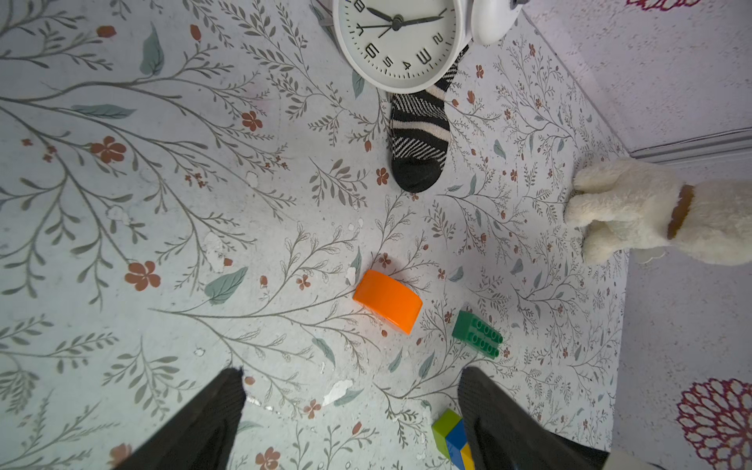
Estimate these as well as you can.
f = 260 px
Relative to the camera, the sock @ (x=421, y=136) sits at a depth of 27 cm.
Taking its longest dimension, the orange half-round brick @ (x=382, y=294) measures about 6 cm.
The camera is separated from the orange half-round brick @ (x=382, y=294) by 23 cm.
The true width of the orange half-round brick @ (x=382, y=294) is 3 cm.
